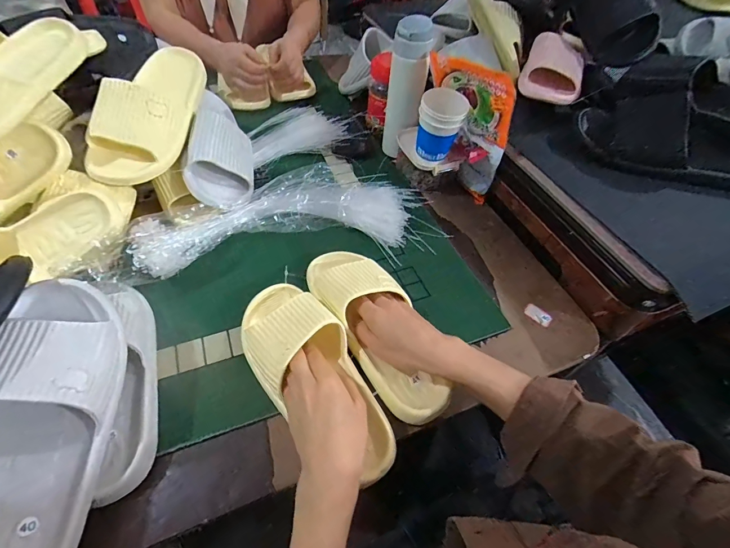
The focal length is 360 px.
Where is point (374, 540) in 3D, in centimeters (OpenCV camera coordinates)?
(1.1, 31.2, 42.3)

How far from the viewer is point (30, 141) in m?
0.462

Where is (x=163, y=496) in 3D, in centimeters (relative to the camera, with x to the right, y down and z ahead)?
(-19.6, 21.5, 35.0)

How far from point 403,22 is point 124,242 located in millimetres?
519

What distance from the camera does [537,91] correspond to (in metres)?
0.605

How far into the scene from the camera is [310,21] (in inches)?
36.57

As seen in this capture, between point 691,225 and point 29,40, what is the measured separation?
108.3cm

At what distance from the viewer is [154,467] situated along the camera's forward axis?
1.191 feet

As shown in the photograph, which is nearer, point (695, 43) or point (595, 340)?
point (595, 340)

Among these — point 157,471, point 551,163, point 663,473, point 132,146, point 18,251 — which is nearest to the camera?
point 663,473

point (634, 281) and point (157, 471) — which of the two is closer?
point (157, 471)

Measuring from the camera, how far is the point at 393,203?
0.590 meters

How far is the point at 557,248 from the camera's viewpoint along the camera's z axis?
0.547 m

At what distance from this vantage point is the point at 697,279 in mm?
836

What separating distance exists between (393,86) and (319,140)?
0.173 meters

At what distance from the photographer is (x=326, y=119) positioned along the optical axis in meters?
0.755

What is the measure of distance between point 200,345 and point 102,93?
14.59 inches

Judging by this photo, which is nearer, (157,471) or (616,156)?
(157,471)

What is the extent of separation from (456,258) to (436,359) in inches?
9.13

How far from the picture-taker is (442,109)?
57.2 centimetres

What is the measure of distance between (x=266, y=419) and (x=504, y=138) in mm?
513

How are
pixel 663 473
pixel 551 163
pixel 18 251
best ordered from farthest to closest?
pixel 551 163 > pixel 18 251 > pixel 663 473

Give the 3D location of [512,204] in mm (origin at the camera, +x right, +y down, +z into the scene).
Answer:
(248, -117, 610)
